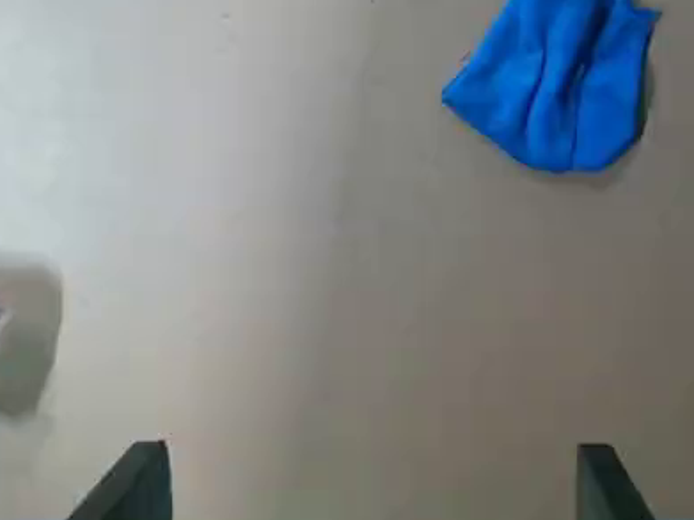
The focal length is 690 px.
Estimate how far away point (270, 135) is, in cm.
56.4
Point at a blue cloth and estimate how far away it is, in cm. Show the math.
Position in the image: (549, 86)
Opposite edges: (505, 4), (641, 85)
Span in the image = √((641 − 505)² + (85 − 4)²) = 158 px
Real span ≈ 12.5 cm
Depth = focal length × real span / span in the image = 690 × 12.5 / 158 = 54.6 cm
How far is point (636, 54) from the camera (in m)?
0.54
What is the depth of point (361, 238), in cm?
58.4
